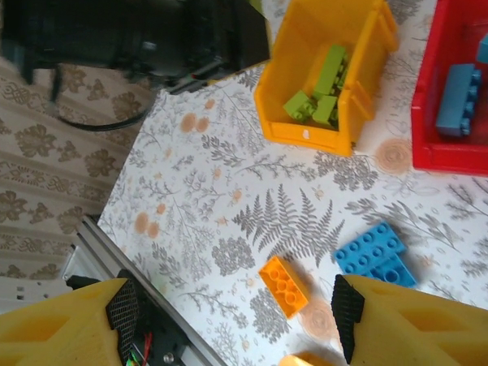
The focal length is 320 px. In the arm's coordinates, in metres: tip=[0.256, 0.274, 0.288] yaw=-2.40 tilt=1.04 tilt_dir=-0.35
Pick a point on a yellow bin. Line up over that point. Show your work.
Yellow bin: pixel (350, 16)
Going straight down, the gripper lands at: (416, 305)
Gap right in the image: about 0.013 m, after correcting for the viewing angle (in raw pixels, the point is left of the landing spot)
Gap up in the image: about 0.318 m
Image right, in the arm's axes = (cos(yaw), sin(yaw)) = (cos(-2.40), sin(-2.40)) = (-0.737, -0.675)
Image up, in the arm's axes = (-sin(yaw), cos(yaw)) = (0.675, -0.737)
Move = gap right * image right + gap up * image up = 0.013 * (-0.737, -0.675) + 0.318 * (0.675, -0.737) = (0.205, -0.243) m
Target = tip + move = (0.256, 0.274) + (0.205, -0.243) = (0.461, 0.031) m
Length of the move = sqrt(0.205^2 + (-0.243)^2) = 0.318 m
Already lined up (within 0.02 m)? 0.318 >= 0.02, so no
